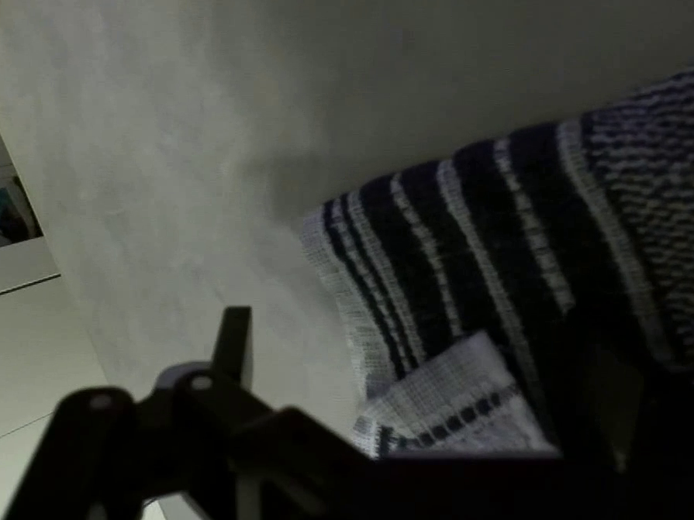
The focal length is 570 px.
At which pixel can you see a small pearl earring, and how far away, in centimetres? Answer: not visible
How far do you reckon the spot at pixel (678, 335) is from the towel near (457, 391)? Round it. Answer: 7 cm
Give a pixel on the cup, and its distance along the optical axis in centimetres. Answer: not in the image
